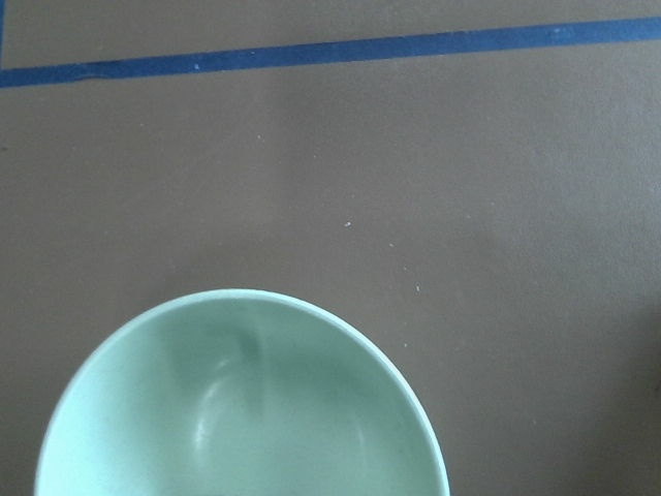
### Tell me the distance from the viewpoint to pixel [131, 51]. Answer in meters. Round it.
0.24 meters.

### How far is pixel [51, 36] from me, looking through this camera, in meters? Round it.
The depth is 0.24 meters.

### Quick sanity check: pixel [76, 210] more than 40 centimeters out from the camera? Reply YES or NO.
NO

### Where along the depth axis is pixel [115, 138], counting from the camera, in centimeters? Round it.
It's 23 centimeters away.

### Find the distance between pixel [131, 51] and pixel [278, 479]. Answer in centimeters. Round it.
Close to 21 centimeters.

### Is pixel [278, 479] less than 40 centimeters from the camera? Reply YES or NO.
YES

